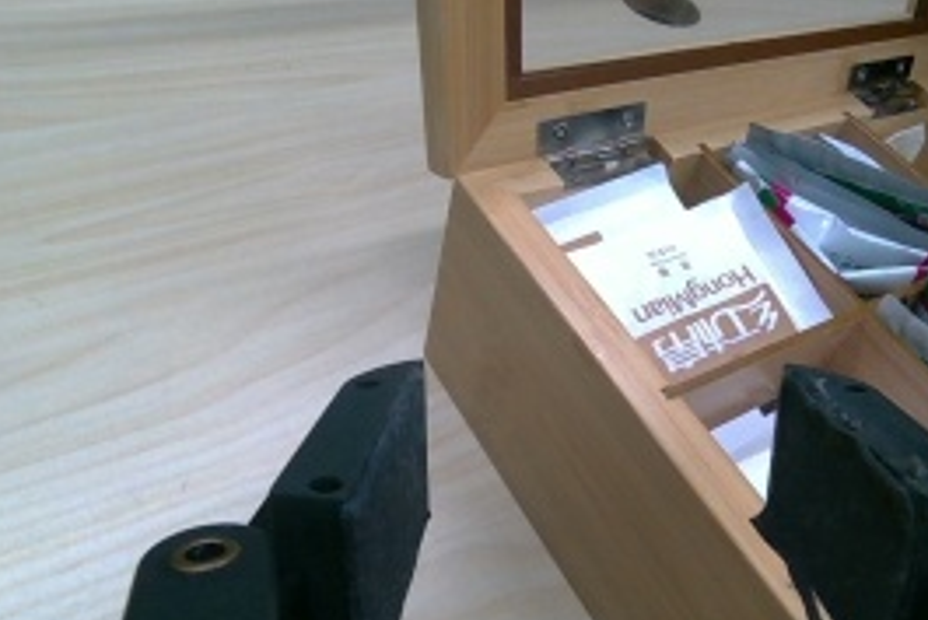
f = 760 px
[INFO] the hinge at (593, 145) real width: 0.8 inches
